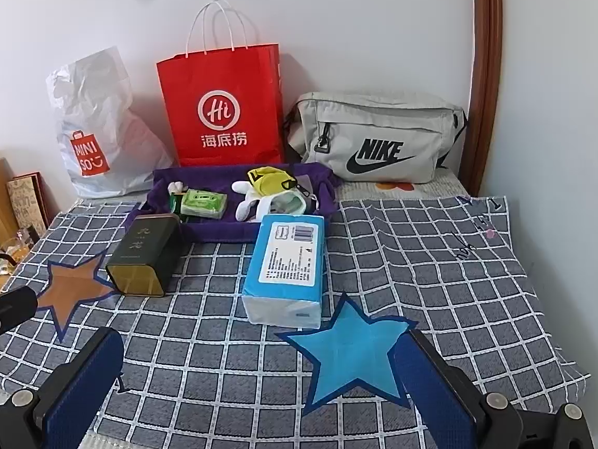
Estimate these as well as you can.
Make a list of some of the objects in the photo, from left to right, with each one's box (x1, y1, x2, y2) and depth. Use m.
1. white plastic bag: [46, 47, 173, 198], 0.575 m
2. purple fabric basket: [125, 163, 340, 243], 0.664 m
3. red paper bag: [157, 30, 283, 166], 0.591 m
4. green wipes pack: [180, 189, 227, 220], 0.560 m
5. white plush toy: [231, 181, 307, 222], 0.482 m
6. blue tissue pack: [242, 214, 325, 329], 0.359 m
7. gray Nike bag: [289, 92, 466, 183], 0.570 m

